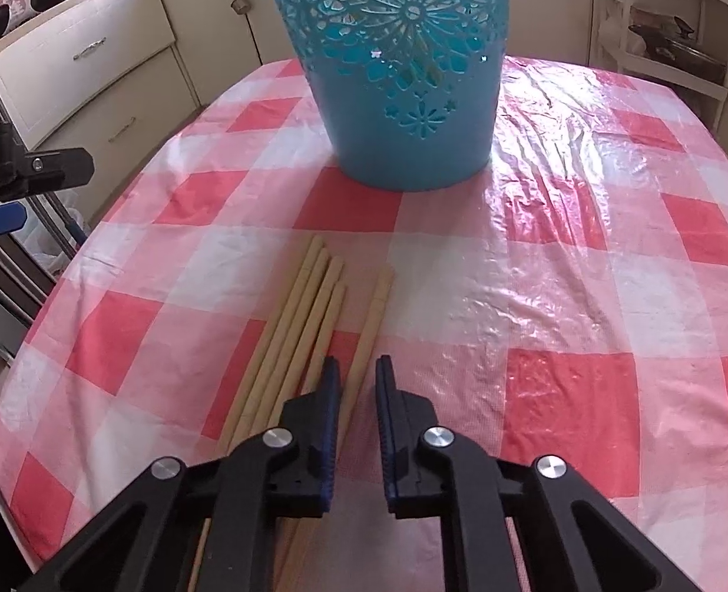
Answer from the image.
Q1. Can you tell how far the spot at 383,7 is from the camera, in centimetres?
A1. 11.2 centimetres.

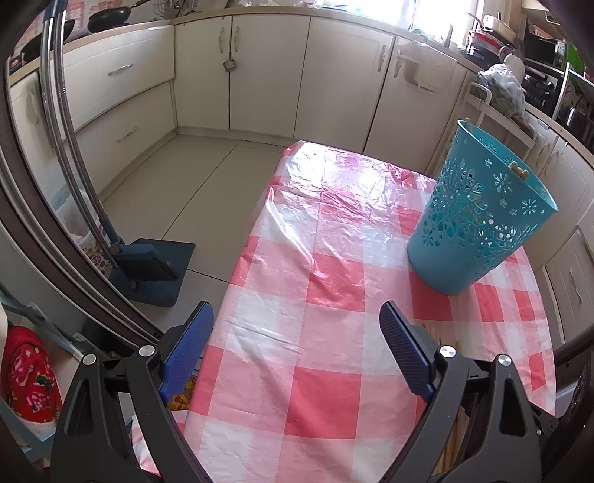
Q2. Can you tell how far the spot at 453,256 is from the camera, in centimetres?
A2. 19.4 centimetres.

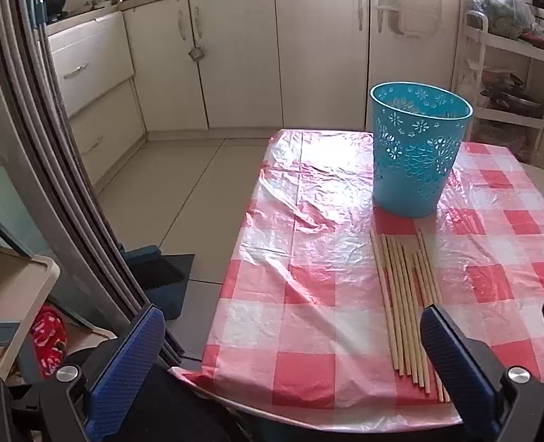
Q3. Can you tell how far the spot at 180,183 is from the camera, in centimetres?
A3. 140.3 centimetres.

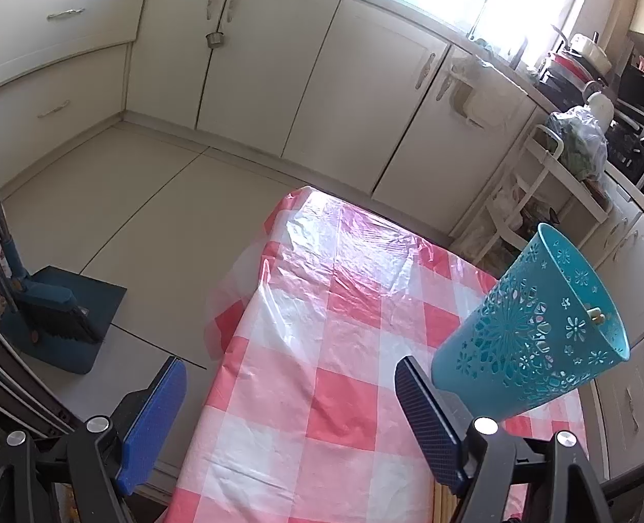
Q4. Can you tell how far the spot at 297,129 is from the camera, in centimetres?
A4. 116.6 centimetres.

